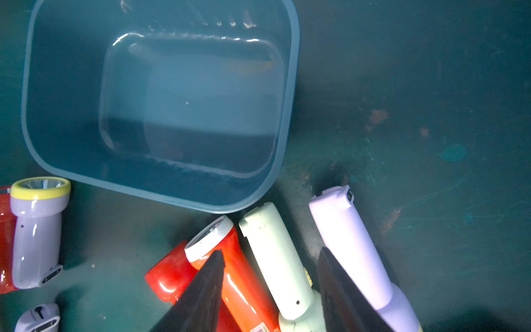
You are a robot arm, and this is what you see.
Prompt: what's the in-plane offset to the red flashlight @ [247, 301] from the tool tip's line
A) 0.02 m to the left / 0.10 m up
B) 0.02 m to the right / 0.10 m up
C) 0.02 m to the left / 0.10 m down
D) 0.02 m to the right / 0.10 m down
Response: C

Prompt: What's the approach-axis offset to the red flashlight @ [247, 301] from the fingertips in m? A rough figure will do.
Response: 0.04 m

